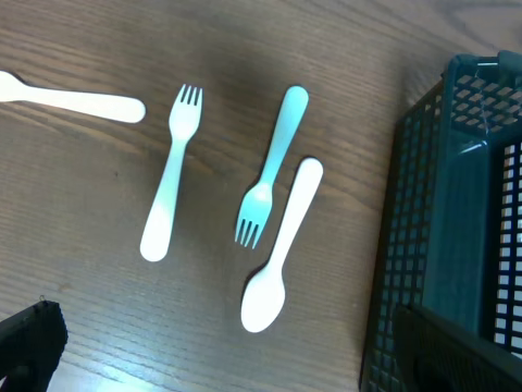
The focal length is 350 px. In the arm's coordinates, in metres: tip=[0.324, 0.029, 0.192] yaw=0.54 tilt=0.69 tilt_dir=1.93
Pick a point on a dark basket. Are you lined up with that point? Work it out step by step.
Dark basket: pixel (474, 252)
Spot straight below the gripper: (186, 290)
Gap right in the image ~ 0.267 m
Gap up in the image ~ 0.035 m
Image right, in the arm's axes = (cos(yaw), sin(yaw)) = (cos(0.54), sin(0.54)) = (0.858, 0.514)
Image up, in the arm's axes = (-sin(yaw), cos(yaw)) = (-0.514, 0.858)
Move = gap right * image right + gap up * image up = 0.267 * (0.858, 0.514) + 0.035 * (-0.514, 0.858) = (0.211, 0.167) m
Target = tip + move = (0.324, 0.029) + (0.211, 0.167) = (0.535, 0.196) m
Length of the move = sqrt(0.211**2 + 0.167**2) = 0.269 m
Lined up (within 0.02 m)? 0.269 >= 0.02, so no
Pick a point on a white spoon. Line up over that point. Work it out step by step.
White spoon: pixel (263, 294)
Spot straight below the gripper: (186, 290)
Gap right in the image ~ 0.063 m
Gap up in the image ~ -0.003 m
Image right, in the arm's axes = (cos(yaw), sin(yaw)) = (cos(0.54), sin(0.54)) = (0.858, 0.514)
Image up, in the arm's axes = (-sin(yaw), cos(yaw)) = (-0.514, 0.858)
Move = gap right * image right + gap up * image up = 0.063 * (0.858, 0.514) + (-0.003) * (-0.514, 0.858) = (0.056, 0.030) m
Target = tip + move = (0.324, 0.029) + (0.056, 0.030) = (0.380, 0.059) m
Length of the move = sqrt(0.056**2 + 0.030**2) = 0.064 m
Lined up to begin with (within 0.02 m)? 0.064 >= 0.02, so no
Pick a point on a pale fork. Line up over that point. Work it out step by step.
Pale fork: pixel (184, 119)
Spot straight below the gripper: (186, 290)
Gap right in the image ~ -0.007 m
Gap up in the image ~ 0.146 m
Image right, in the arm's axes = (cos(yaw), sin(yaw)) = (cos(0.54), sin(0.54)) = (0.858, 0.514)
Image up, in the arm's axes = (-sin(yaw), cos(yaw)) = (-0.514, 0.858)
Move = gap right * image right + gap up * image up = -0.007 * (0.858, 0.514) + 0.146 * (-0.514, 0.858) = (-0.081, 0.122) m
Target = tip + move = (0.324, 0.029) + (-0.081, 0.122) = (0.243, 0.151) m
Length of the move = sqrt((-0.081)**2 + 0.122**2) = 0.146 m
Lined up to begin with (within 0.02 m)? 0.146 >= 0.02, so no
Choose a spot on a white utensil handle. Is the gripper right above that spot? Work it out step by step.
White utensil handle: pixel (310, 173)
Spot straight below the gripper: (186, 290)
Gap right in the image ~ 0.108 m
Gap up in the image ~ 0.103 m
Image right, in the arm's axes = (cos(yaw), sin(yaw)) = (cos(0.54), sin(0.54)) = (0.858, 0.514)
Image up, in the arm's axes = (-sin(yaw), cos(yaw)) = (-0.514, 0.858)
Move = gap right * image right + gap up * image up = 0.108 * (0.858, 0.514) + 0.103 * (-0.514, 0.858) = (0.040, 0.144) m
Target = tip + move = (0.324, 0.029) + (0.040, 0.144) = (0.364, 0.173) m
Length of the move = sqrt(0.040**2 + 0.144**2) = 0.149 m
Lined up (within 0.02 m)? 0.149 >= 0.02, so no
